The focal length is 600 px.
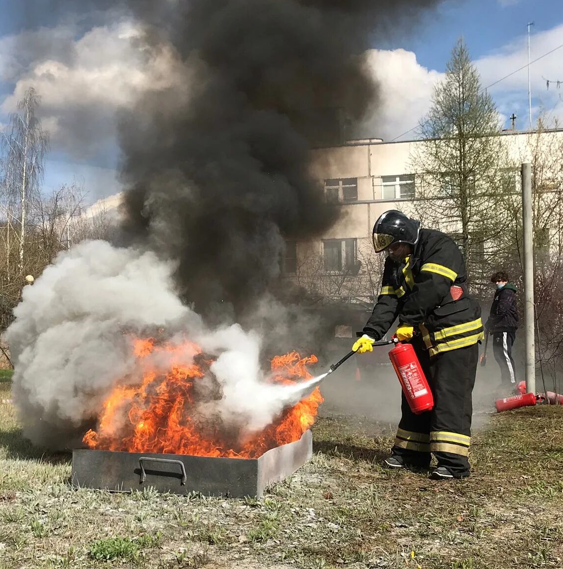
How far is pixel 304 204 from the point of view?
7.93 metres

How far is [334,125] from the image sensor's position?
8203mm

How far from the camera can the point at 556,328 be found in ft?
33.6

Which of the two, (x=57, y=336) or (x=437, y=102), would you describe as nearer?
(x=57, y=336)

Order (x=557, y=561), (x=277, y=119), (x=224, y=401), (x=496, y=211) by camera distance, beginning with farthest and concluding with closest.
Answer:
(x=496, y=211), (x=277, y=119), (x=224, y=401), (x=557, y=561)

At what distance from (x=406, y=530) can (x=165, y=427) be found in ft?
6.90

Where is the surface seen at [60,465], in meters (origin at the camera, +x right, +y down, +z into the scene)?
(-1.93, 1.58, 5.27)

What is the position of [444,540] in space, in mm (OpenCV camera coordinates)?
(946, 1481, 3477)

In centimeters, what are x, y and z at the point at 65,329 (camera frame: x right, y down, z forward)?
(-187, 39, 521)

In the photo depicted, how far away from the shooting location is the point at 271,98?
25.6 ft

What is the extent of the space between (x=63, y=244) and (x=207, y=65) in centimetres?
2234

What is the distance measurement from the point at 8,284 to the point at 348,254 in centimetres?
1305

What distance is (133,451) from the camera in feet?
15.7

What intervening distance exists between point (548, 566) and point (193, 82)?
6.30 m

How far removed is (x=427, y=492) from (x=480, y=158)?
16104 millimetres

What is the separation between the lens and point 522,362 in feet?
40.3

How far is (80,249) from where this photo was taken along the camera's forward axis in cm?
564

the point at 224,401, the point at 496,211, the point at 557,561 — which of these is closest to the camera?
the point at 557,561

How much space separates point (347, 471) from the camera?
5.10 meters

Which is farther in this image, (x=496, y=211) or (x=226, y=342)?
(x=496, y=211)

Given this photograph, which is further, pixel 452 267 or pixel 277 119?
pixel 277 119

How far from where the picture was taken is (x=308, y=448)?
5.40m

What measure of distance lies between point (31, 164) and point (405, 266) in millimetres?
26467
